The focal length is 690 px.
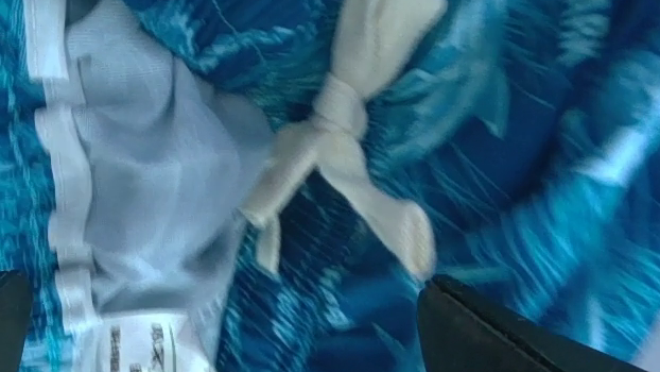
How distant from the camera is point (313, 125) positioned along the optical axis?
19.0cm

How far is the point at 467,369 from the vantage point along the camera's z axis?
0.12 meters

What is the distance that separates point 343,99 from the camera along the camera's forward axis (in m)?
0.19

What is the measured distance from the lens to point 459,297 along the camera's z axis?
128 mm

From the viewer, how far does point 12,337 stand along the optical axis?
128 millimetres

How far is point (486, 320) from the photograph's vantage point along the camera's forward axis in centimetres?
11.5
